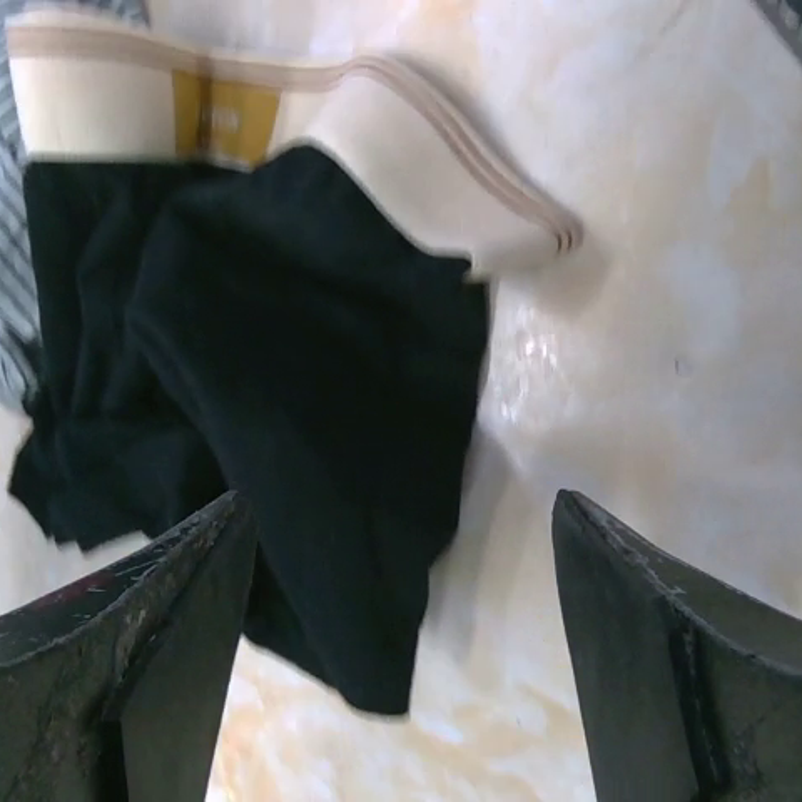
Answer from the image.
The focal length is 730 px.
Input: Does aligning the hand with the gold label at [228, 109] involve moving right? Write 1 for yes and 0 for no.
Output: 0
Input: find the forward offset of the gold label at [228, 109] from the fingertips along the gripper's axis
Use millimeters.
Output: 138 mm
